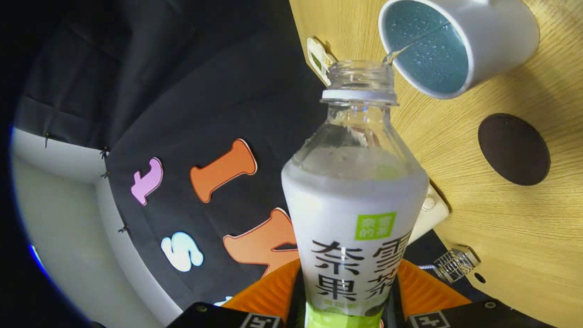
Of the pale fitting at (318, 59) and the bottle at (350, 209), which has the smaller depth? bottle
closer one? the small metal clip at (456, 263) / the spot at pixel (261, 314) spot at pixel (261, 314)
Can you tell me whether the spot at pixel (275, 245) or the spot at pixel (364, 75) is closer to the camera? spot at pixel (364, 75)
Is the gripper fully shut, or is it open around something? Open around a bottle
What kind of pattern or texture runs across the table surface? Light wood grain
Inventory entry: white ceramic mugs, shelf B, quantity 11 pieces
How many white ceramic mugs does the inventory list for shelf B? The inventory lists 11 pieces on shelf B.
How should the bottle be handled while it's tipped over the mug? Hold it steadily without squeezing too hard and tilt it slowly, since its cap is off and the liquid could spill.
What depth would a depth sensor at the camera report for the dark round coaster at (514, 148) in meters? Digits only. 0.141
